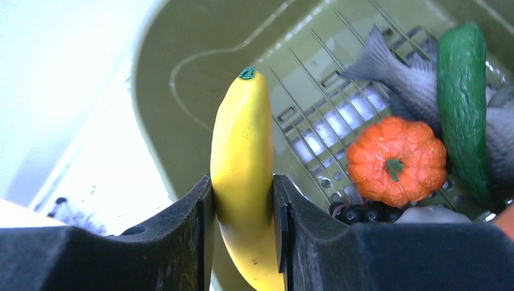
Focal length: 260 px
The orange toy pumpkin measures 7.3cm across.
The Euclidean distance from the orange toy pumpkin at (397, 153) to the yellow banana at (241, 151) measures 15.7cm.
